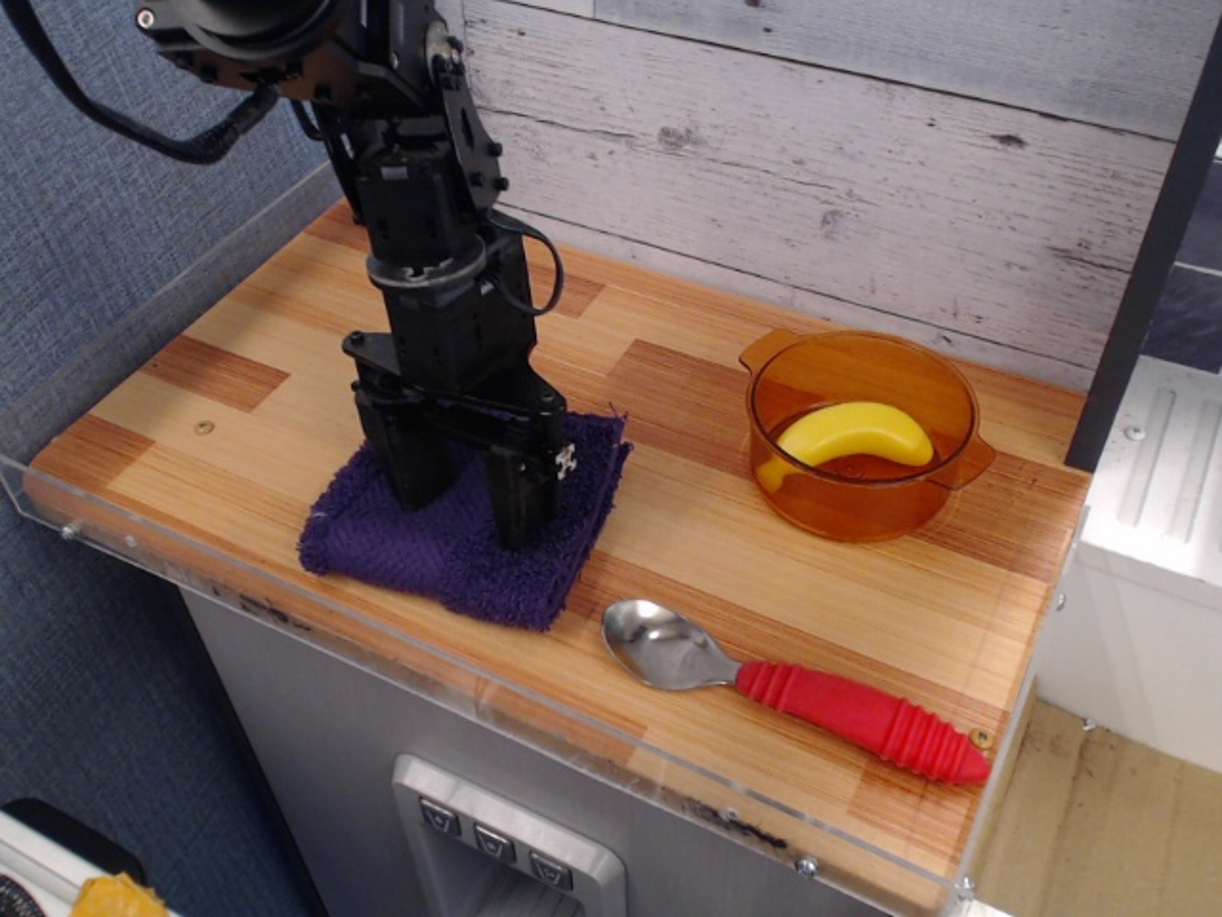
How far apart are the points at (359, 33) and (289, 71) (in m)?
0.024
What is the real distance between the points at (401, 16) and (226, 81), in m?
0.051
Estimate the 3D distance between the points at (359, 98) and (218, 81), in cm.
3.8
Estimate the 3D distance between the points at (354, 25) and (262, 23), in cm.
3.8
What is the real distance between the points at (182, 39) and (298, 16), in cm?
3.9
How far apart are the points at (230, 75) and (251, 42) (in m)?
0.040
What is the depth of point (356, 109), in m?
0.340
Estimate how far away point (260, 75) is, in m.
0.315
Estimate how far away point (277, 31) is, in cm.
27.2
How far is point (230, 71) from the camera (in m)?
0.307
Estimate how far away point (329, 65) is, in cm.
30.4
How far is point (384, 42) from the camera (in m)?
0.314
